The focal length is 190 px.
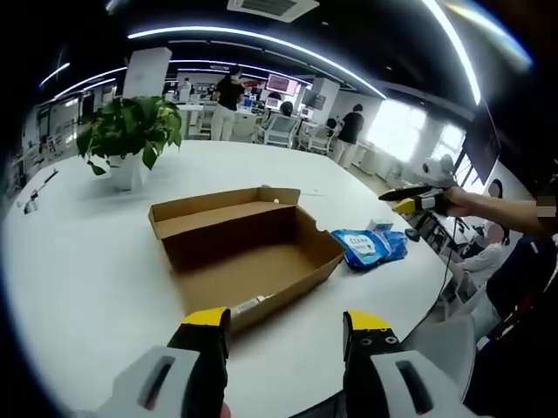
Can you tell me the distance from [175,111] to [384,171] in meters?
4.94

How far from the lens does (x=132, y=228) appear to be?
31.6 centimetres

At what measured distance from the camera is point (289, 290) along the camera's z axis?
25.5cm

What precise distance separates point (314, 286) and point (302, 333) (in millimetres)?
103

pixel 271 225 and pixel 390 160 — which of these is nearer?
pixel 271 225

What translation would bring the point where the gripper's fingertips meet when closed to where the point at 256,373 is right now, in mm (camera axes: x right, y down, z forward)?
(-42, 160, 76)

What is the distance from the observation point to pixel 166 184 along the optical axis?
1.585ft

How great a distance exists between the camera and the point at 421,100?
2.84 metres

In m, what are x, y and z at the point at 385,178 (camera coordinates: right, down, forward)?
(2.585, -1.265, 4.232)

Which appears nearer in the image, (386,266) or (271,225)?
(271,225)

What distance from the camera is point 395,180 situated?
4.01 m

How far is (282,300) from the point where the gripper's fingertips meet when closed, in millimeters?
159

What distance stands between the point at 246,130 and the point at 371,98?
160.97 inches

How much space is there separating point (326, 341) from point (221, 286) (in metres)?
0.21

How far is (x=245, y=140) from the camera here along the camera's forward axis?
2784 millimetres

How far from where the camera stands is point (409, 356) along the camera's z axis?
52mm

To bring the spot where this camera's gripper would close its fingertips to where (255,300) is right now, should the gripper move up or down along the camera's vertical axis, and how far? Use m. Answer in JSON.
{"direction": "down", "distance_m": 0.064}

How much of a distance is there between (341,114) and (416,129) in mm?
2479

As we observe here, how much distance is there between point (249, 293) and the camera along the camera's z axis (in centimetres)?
30.2

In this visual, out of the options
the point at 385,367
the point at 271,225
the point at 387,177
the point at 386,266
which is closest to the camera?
the point at 385,367

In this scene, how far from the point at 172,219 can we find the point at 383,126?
217.11 inches

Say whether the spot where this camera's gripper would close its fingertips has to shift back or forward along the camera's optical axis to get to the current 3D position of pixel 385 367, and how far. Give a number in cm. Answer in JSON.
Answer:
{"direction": "back", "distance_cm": 7.5}

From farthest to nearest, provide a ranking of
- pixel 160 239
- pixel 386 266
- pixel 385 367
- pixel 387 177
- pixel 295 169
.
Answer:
pixel 387 177 → pixel 295 169 → pixel 386 266 → pixel 160 239 → pixel 385 367

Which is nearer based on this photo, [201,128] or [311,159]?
[311,159]

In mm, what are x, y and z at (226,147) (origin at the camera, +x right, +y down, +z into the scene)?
(-326, -421, 872)

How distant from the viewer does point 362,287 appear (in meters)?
0.39

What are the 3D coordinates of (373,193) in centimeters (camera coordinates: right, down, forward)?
(49.6, -19.2, 96.8)
